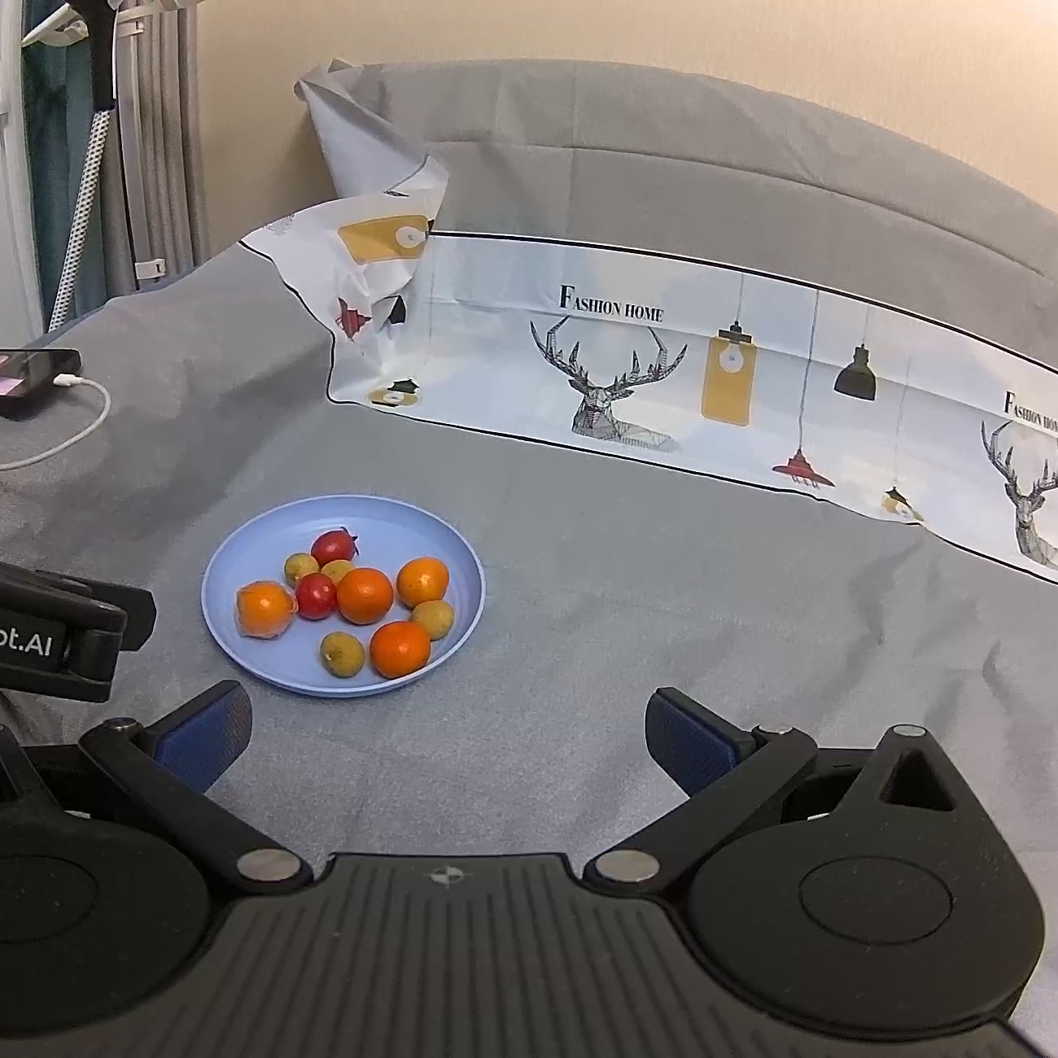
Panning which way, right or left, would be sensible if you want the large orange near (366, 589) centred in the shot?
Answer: left
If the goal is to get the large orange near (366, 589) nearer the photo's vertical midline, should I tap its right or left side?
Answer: left
